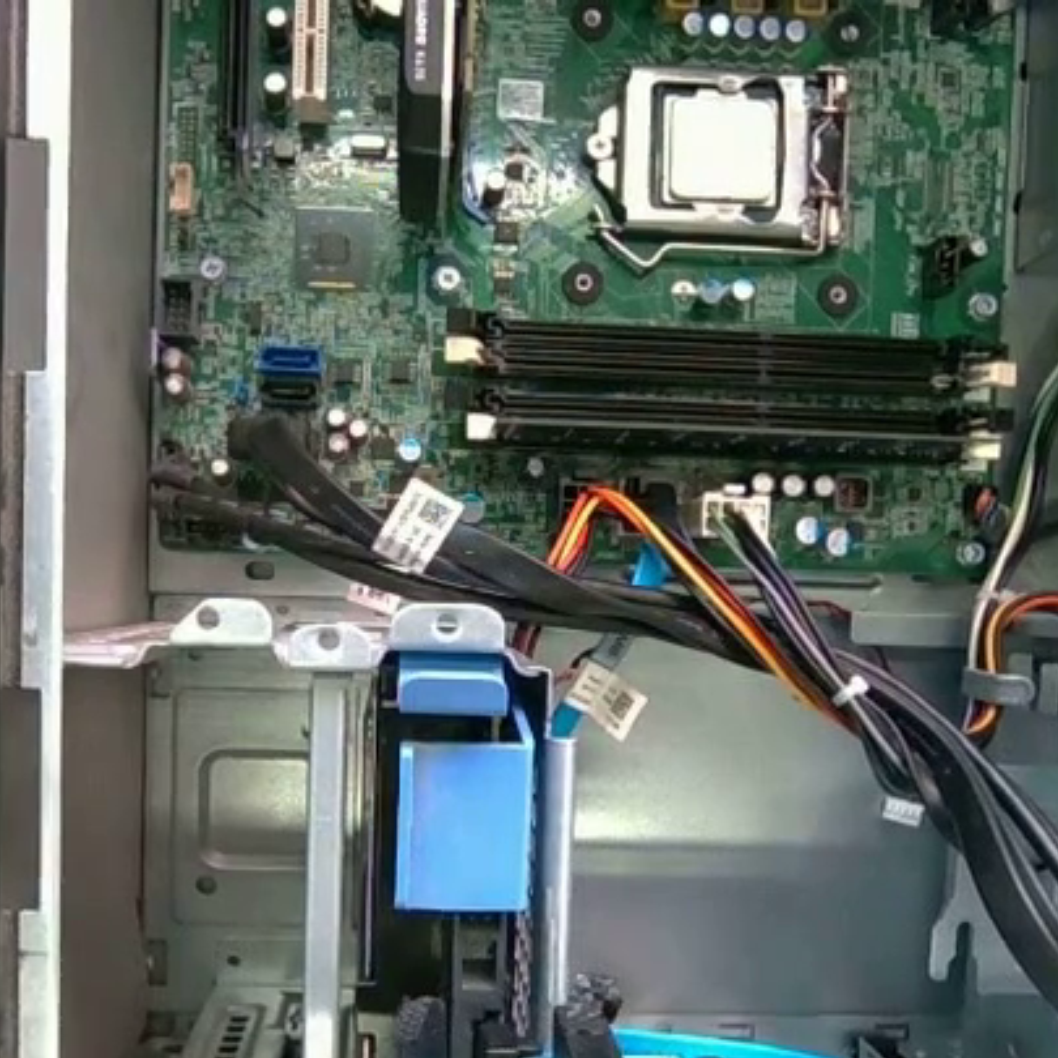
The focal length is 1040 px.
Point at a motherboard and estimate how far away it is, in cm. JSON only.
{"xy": [531, 249], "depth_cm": 29.6}
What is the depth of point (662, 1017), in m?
0.33
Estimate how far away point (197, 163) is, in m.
0.29
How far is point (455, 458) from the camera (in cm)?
29.6
